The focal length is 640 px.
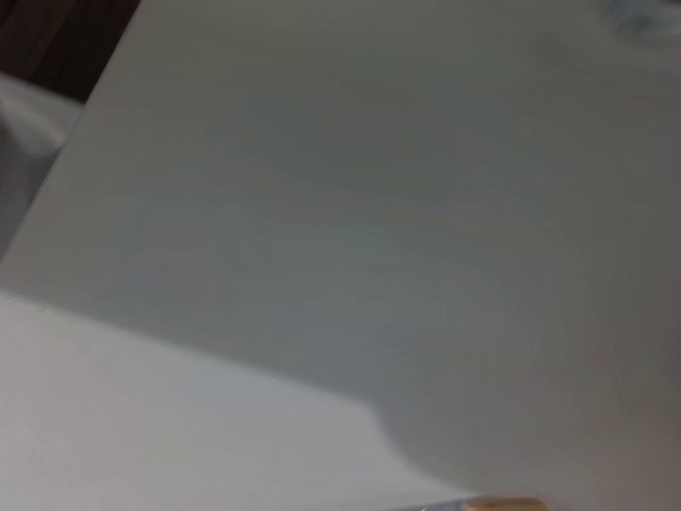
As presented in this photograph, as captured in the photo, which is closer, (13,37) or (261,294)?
(261,294)

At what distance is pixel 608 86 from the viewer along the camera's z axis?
0.286 metres

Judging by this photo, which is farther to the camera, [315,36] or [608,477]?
[315,36]

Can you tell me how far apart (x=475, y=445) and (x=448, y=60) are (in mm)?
161

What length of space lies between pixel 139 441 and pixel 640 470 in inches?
7.43

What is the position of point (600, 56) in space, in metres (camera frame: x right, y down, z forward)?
(0.112, -0.089, 0.288)

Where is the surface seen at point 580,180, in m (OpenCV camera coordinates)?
(0.099, -0.032, 0.275)

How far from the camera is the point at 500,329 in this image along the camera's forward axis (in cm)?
25.8

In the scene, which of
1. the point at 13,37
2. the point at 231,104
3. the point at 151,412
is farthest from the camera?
the point at 13,37

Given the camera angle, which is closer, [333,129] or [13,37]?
[333,129]

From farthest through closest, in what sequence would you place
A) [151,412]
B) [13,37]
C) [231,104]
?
1. [13,37]
2. [231,104]
3. [151,412]

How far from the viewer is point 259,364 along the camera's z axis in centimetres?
24.6

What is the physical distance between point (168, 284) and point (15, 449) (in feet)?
0.255

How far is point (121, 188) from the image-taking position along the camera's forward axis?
25.7cm

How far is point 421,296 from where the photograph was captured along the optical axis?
10.15 inches

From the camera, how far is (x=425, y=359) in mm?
252

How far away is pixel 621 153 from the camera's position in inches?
11.01

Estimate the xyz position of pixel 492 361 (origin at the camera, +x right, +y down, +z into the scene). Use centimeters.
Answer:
(5.7, 4.1, 25.5)

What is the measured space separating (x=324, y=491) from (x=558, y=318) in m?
0.114

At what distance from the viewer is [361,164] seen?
268 millimetres

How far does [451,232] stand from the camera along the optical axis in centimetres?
26.5

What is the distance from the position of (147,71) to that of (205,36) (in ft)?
0.096

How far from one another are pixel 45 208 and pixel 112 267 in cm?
3.6
